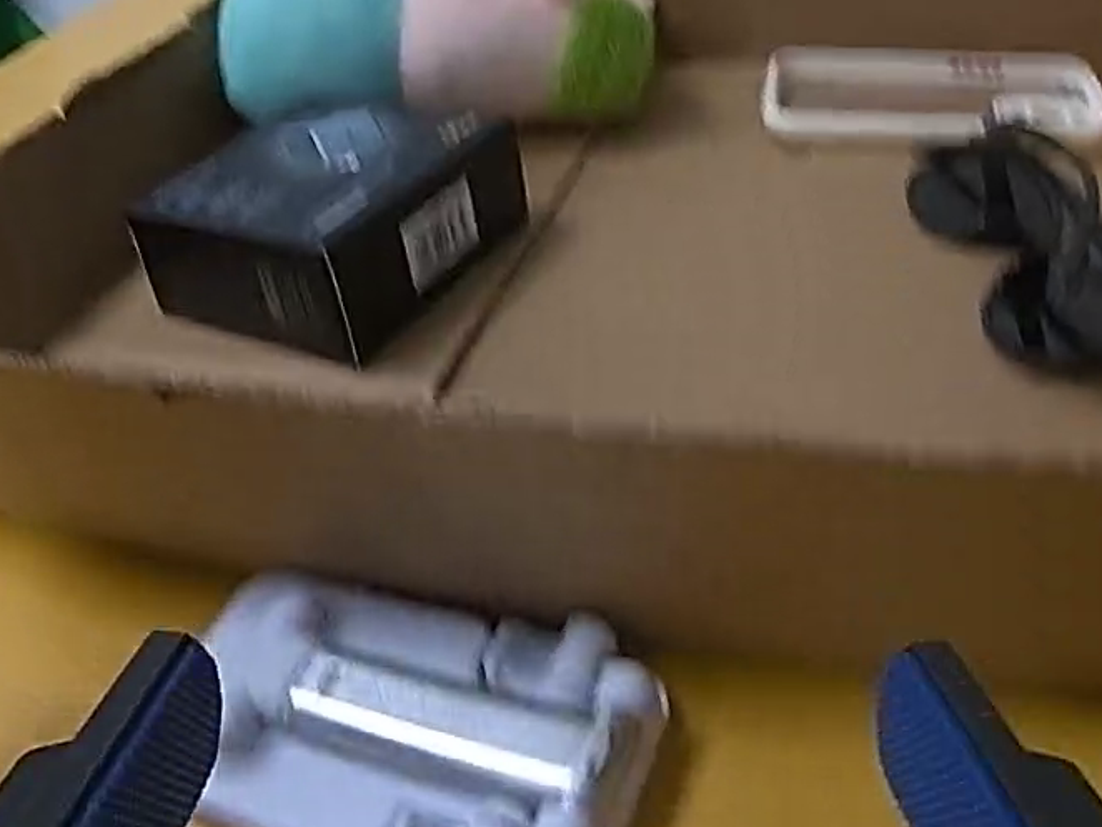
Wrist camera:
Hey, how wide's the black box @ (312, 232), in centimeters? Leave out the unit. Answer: 13.6
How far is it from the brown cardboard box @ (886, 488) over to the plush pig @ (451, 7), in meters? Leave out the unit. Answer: 0.293
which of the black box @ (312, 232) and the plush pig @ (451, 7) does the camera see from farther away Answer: plush pig
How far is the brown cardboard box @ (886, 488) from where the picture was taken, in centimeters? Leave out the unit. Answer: 15.6
